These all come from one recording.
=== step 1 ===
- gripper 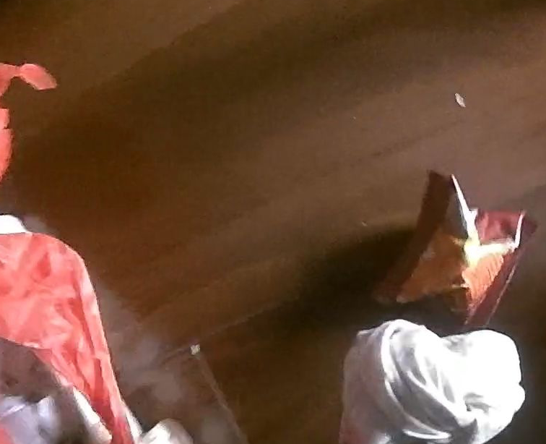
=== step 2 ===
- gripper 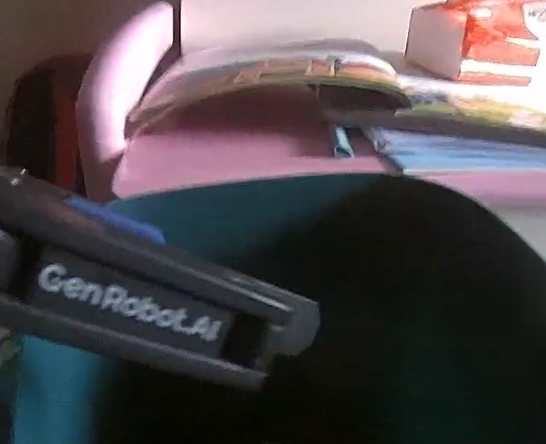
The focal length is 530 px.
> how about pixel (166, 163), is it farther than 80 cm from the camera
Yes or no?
no
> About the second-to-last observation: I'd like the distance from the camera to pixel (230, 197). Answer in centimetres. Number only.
25.1
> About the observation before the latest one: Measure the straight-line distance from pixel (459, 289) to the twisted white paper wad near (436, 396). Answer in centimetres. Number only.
10.6
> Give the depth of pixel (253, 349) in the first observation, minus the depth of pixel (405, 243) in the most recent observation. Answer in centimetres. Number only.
-4.6
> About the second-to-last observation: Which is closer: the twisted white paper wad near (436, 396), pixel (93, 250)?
twisted white paper wad near (436, 396)
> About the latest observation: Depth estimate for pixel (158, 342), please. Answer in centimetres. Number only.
10.3
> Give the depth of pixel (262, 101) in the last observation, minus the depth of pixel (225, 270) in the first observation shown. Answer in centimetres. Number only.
14.5
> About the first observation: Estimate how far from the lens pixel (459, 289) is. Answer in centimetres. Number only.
20.1
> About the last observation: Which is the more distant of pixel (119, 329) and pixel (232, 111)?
pixel (232, 111)
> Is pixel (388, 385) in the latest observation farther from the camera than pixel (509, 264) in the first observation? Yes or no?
yes
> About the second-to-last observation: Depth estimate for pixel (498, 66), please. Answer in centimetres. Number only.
21.9
